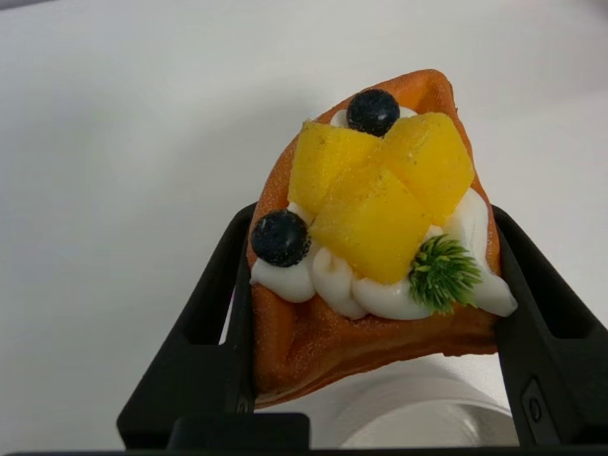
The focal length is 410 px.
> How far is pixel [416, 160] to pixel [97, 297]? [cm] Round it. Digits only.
19
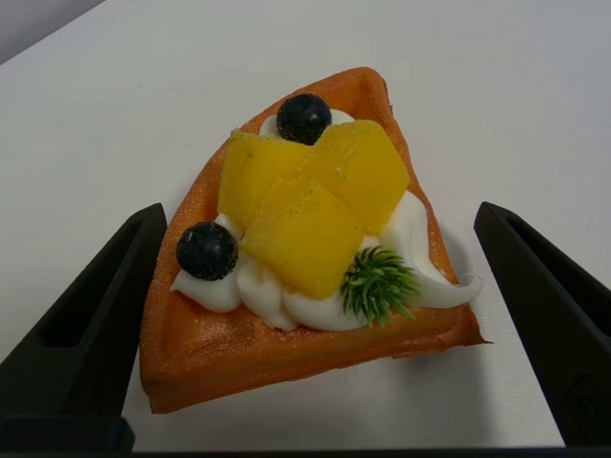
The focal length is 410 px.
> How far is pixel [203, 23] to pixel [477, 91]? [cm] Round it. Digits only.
13
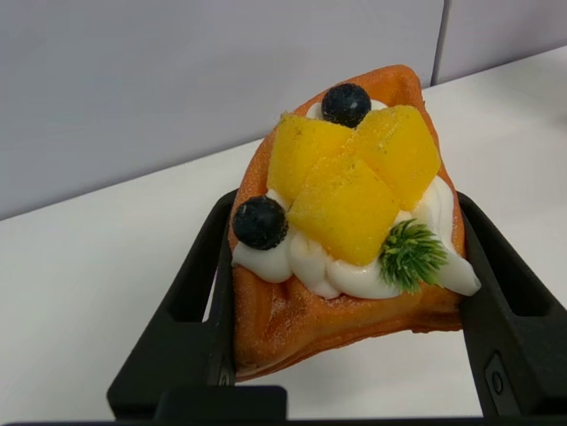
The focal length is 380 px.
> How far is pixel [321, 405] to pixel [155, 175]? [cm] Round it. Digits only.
20
